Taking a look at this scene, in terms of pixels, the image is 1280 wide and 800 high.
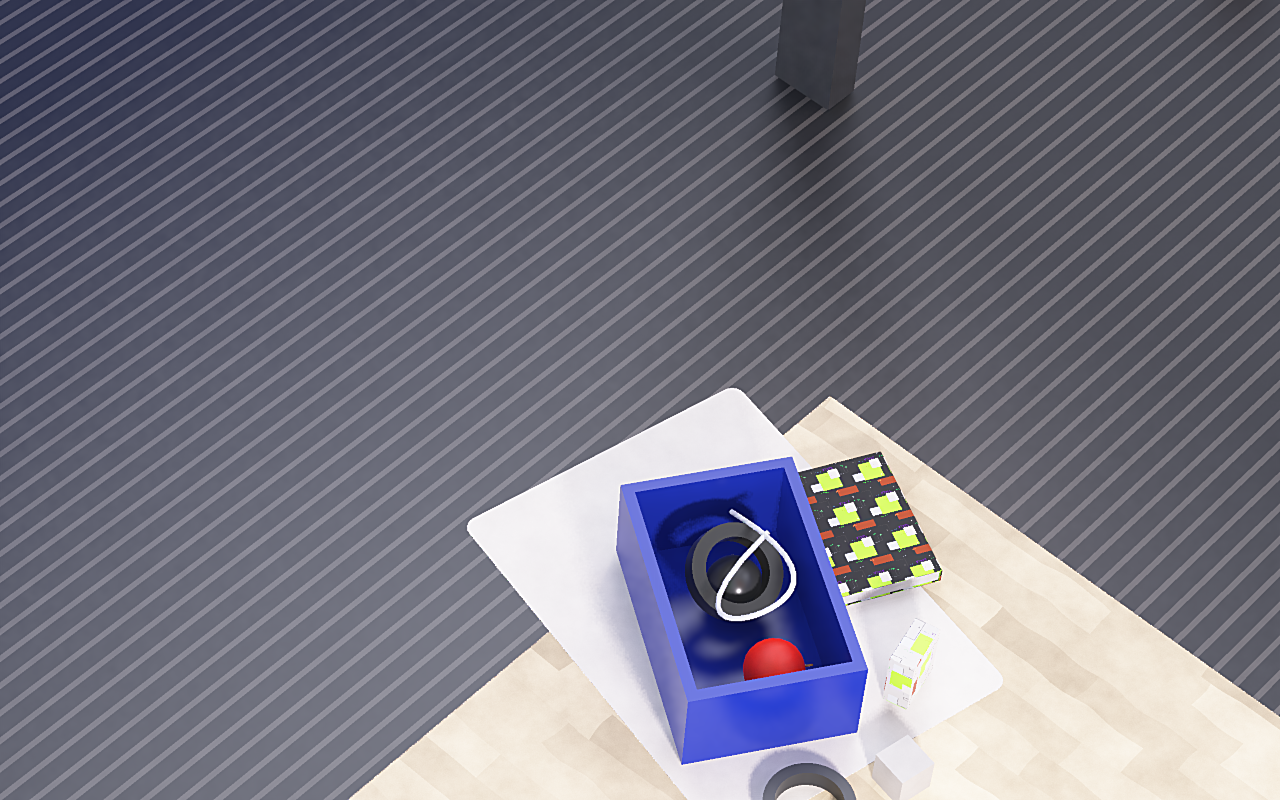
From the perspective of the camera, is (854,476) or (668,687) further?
(854,476)

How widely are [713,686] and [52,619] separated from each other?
1332mm

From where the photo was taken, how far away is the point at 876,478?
3719 millimetres

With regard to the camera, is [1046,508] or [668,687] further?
[1046,508]

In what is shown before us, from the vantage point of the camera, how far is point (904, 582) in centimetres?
363.3

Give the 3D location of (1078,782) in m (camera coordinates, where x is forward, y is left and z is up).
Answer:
(3.486, -0.478, -0.417)

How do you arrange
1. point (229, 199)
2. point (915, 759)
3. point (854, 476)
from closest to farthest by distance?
point (915, 759) < point (854, 476) < point (229, 199)

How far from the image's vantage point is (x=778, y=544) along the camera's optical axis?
3508 millimetres

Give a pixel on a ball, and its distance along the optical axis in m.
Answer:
[740,580], 3.559 m

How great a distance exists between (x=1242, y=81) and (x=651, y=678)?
7.244 feet

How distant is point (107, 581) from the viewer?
4559 mm

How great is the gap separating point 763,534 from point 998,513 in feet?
4.087

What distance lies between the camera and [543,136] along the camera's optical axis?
5.172m

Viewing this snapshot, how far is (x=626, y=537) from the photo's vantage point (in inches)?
141.01

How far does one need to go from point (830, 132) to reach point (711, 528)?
66.12 inches

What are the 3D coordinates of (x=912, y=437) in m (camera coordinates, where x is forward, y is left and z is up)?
(4.801, -0.409, -0.056)

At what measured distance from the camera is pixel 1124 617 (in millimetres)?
3633

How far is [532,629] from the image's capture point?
4540 millimetres
